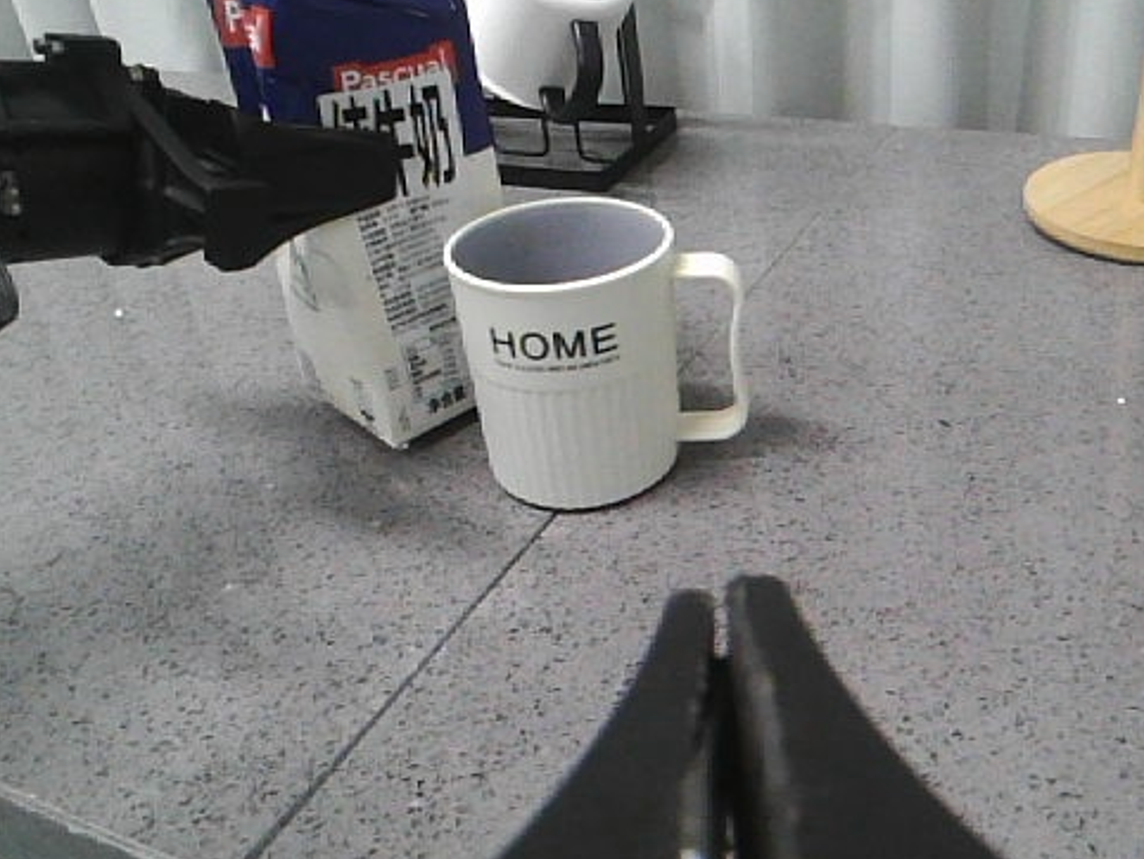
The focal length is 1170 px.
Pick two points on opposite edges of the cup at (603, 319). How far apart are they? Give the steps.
Physical size ≈ 11.3 cm
Edge pixels: (577, 197), (640, 489)
Size in pixels = √((640 - 577)² + (489 - 197)²) = 299 px
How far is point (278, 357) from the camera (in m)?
0.561
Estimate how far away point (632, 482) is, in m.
0.439
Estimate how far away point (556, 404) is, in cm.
41.3
